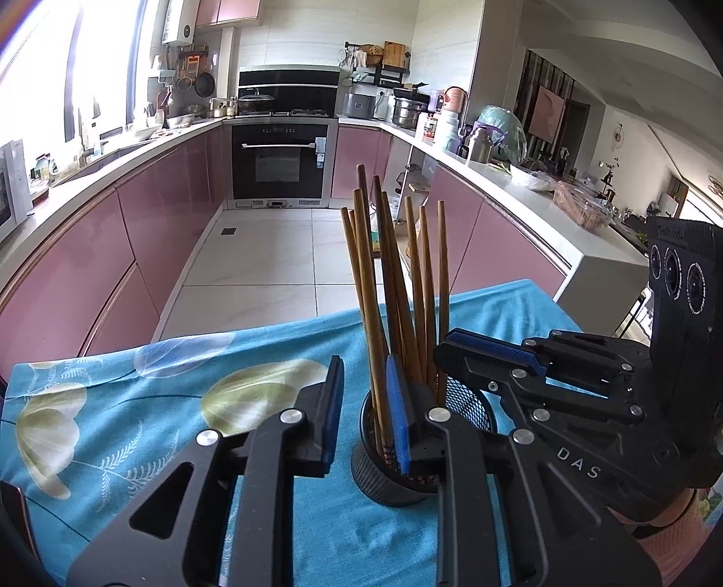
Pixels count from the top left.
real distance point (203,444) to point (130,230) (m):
1.10
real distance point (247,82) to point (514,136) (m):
2.14
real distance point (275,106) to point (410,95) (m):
1.14
